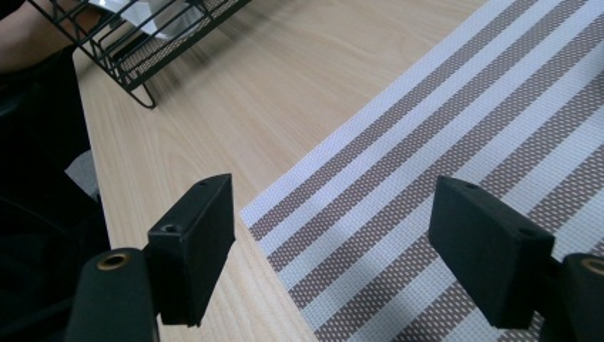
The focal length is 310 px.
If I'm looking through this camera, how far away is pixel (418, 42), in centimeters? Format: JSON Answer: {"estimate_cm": 21.0}
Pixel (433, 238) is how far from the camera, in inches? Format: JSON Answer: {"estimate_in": 4.1}
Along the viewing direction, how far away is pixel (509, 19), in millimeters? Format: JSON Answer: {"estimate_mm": 190}
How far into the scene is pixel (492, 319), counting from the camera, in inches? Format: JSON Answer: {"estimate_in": 2.9}
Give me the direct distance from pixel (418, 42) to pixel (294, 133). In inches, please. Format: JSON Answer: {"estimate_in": 4.2}
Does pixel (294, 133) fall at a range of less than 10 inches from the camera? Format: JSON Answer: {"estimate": true}
